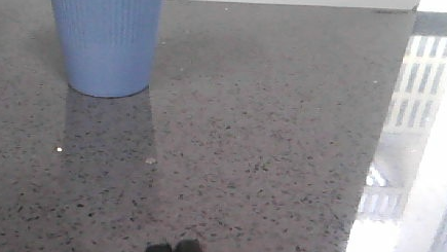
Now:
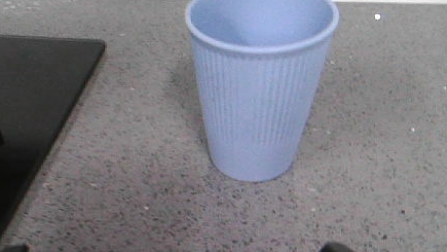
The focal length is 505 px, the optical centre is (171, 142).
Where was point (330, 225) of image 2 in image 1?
[180, 121]
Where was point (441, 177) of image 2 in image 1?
[277, 93]
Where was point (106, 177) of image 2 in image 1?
out of view
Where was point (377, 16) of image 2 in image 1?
[226, 9]
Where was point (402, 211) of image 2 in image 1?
[244, 112]
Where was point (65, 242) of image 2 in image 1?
out of view
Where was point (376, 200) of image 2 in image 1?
[222, 106]
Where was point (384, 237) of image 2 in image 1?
[228, 127]
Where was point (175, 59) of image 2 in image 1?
[38, 25]
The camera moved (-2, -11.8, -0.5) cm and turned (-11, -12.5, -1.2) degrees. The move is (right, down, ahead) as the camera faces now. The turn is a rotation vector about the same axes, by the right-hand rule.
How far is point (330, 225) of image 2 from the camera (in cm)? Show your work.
In image 1: (180, 121)
Lens distortion: small
Without the rotation = (180, 121) rotated by (11, 12.5, 1.2) degrees = (296, 21)
Parallax in y = 21 - 225 = -204 px
Pixels from centre = 21 - 142 = -121 px
Depth = (focal length * move down - pixels from centre * move ahead) / parallax = (505 * (-11.8) - (-121) * (-0.5)) / (-204) = (-5959 - 60.5) / (-204) = -6019.5 / (-204) = 29.5 cm
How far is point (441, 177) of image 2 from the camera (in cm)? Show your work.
In image 1: (277, 93)
Lens distortion: small
Without the rotation = (277, 93) rotated by (11, 12.5, 1.2) degrees = (409, -12)
Parallax in y = -12 - 177 = -189 px
Pixels from centre = -12 - 142 = -154 px
Depth = (focal length * move down - pixels from centre * move ahead) / parallax = (505 * (-11.8) - (-154) * (-0.5)) / (-189) = (-5959 - 77) / (-189) = -6036 / (-189) = 31.9 cm
